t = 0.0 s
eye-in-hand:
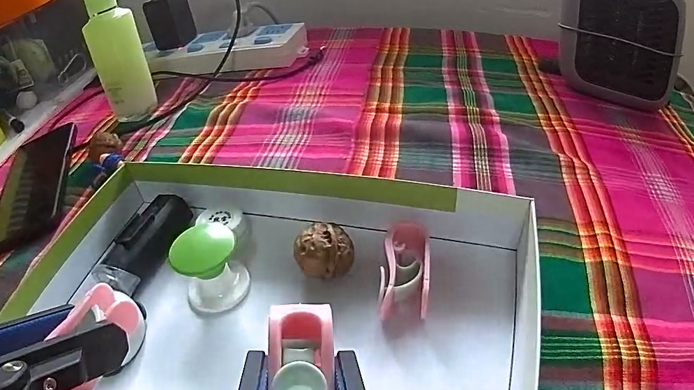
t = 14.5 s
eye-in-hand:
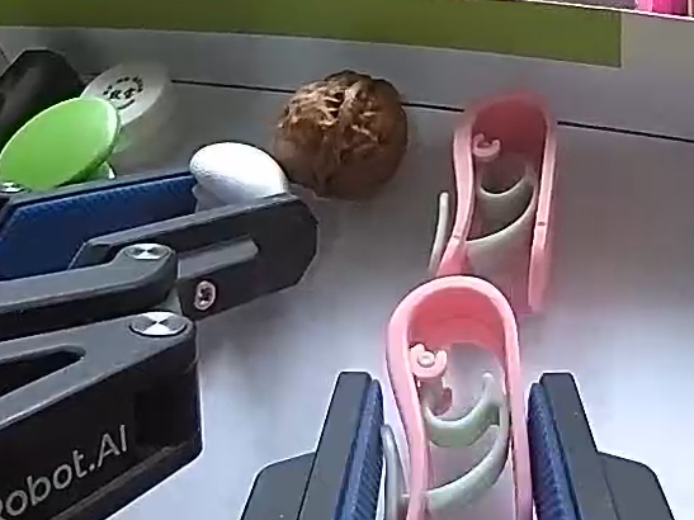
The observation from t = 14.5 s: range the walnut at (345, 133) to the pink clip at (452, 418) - 6.7 centimeters
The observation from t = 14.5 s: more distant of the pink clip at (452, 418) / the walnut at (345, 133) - The walnut
